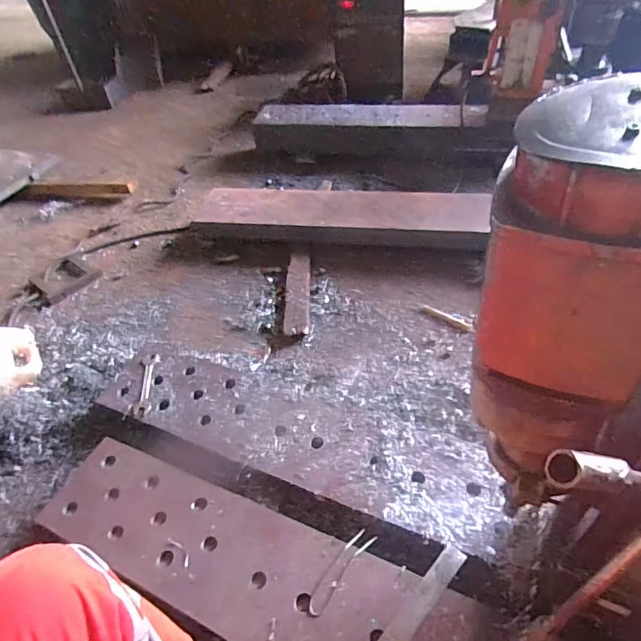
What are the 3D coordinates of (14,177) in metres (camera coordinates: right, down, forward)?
(-1.181, -0.554, 1.805)

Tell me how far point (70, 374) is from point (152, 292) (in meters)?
0.35

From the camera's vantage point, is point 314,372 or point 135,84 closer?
point 314,372

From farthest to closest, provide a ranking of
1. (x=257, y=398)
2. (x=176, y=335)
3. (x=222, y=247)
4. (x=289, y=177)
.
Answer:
(x=289, y=177) > (x=222, y=247) > (x=176, y=335) > (x=257, y=398)

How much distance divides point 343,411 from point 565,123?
728 millimetres

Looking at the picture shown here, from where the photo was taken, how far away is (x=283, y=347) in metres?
1.20

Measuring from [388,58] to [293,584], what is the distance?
2031mm

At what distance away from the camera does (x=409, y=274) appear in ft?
4.48

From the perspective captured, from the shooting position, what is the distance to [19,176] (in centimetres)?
182.5

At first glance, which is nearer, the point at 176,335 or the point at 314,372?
the point at 314,372

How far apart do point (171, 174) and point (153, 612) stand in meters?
1.67

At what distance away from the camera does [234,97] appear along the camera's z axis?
2363 millimetres

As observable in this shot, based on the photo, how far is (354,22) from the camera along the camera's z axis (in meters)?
1.90

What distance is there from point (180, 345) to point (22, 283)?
2.007 feet

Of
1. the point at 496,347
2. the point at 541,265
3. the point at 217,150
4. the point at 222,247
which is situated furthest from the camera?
the point at 217,150

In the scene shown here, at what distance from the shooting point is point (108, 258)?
151.4cm

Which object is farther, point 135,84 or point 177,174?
point 135,84

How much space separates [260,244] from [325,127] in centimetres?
58.7

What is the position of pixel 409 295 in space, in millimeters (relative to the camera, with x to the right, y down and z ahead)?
(247, -70, 1302)

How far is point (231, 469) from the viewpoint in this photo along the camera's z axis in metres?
0.89

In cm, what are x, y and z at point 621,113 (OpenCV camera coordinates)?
(18.7, -12.9, 29.0)

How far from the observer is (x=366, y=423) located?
922 millimetres

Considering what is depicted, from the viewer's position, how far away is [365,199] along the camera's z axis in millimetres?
1443
